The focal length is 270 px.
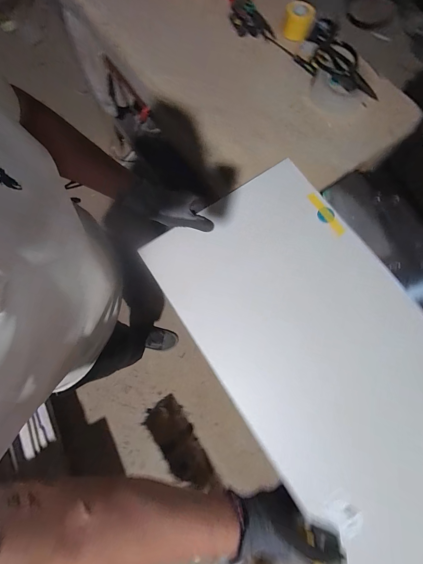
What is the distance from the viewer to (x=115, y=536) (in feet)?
1.09

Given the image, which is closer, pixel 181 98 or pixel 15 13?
pixel 181 98

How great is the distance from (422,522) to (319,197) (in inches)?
22.95

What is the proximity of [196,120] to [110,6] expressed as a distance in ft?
1.51

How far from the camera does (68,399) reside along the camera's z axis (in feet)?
4.54

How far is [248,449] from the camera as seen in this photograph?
1.29 meters

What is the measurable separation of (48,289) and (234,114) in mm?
577

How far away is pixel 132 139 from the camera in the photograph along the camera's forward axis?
1.34 metres

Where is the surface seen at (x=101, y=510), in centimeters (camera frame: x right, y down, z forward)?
(-13.0, 26.6, 33.9)

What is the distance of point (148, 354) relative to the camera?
1.42 m

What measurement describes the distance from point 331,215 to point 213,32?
2.016ft

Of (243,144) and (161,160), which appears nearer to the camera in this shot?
(243,144)

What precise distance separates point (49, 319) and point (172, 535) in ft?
1.01

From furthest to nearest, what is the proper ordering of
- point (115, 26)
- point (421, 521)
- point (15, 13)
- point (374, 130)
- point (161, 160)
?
point (15, 13) → point (161, 160) → point (115, 26) → point (374, 130) → point (421, 521)

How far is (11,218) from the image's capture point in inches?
9.07

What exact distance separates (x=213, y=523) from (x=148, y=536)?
96mm

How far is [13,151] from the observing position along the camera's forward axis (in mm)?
221

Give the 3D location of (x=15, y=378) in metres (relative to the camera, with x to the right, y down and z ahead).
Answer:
(-0.196, 0.093, 0.273)

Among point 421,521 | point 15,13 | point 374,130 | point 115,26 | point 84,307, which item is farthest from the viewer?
point 15,13

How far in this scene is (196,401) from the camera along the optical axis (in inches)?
54.26

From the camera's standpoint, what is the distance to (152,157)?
136.9cm

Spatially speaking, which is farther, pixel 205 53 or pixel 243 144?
pixel 205 53

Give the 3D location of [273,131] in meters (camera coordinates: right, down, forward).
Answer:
(0.143, -0.354, 0.595)
